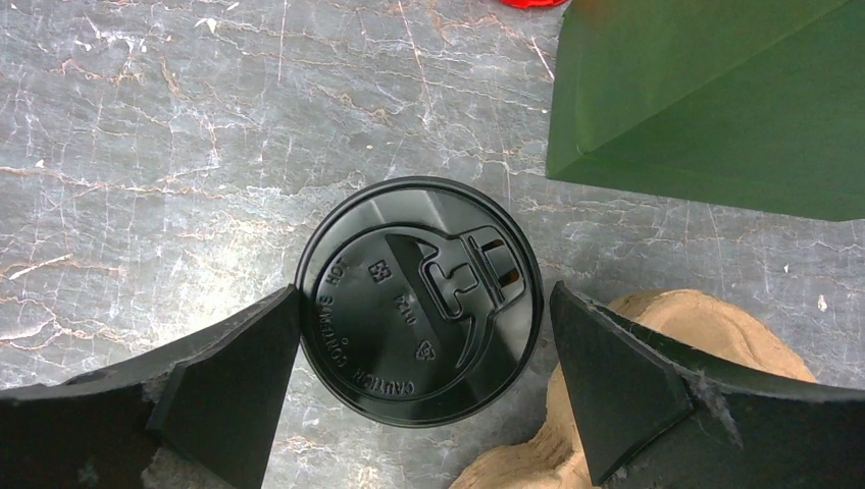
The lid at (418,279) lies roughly 0.007 m from the fingertips.
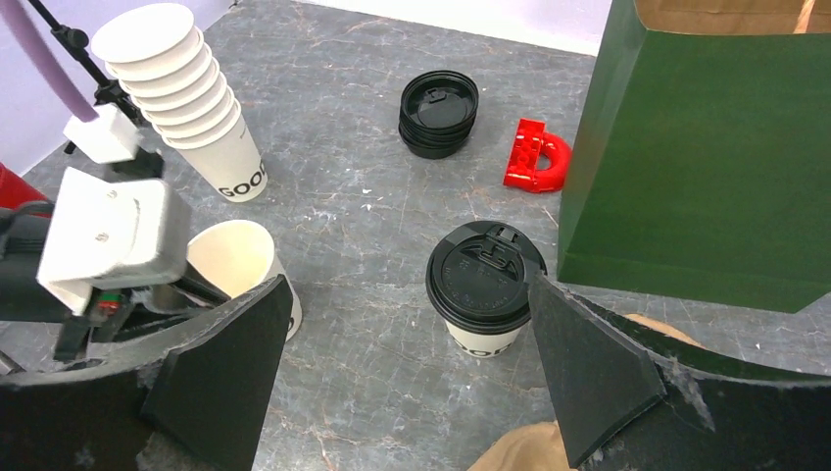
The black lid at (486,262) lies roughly 0.176 m from the fingertips.
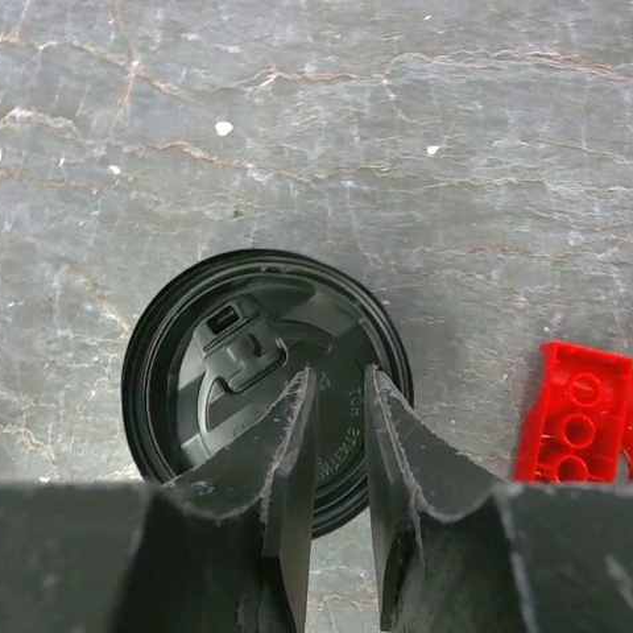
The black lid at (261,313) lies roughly 0.051 m from the fingertips.
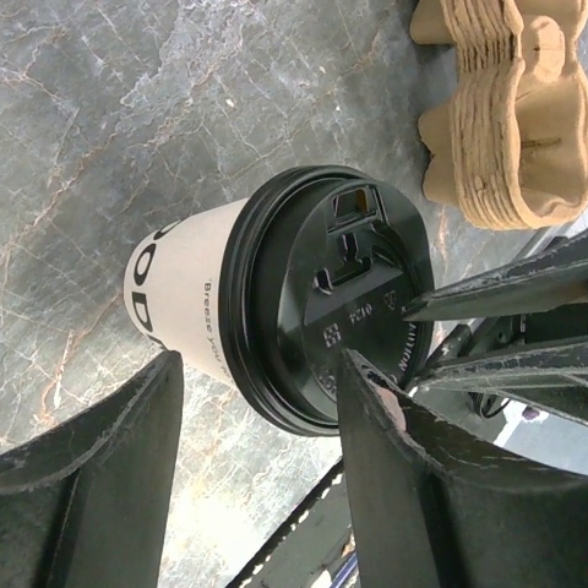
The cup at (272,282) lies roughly 0.023 m from the fingertips.
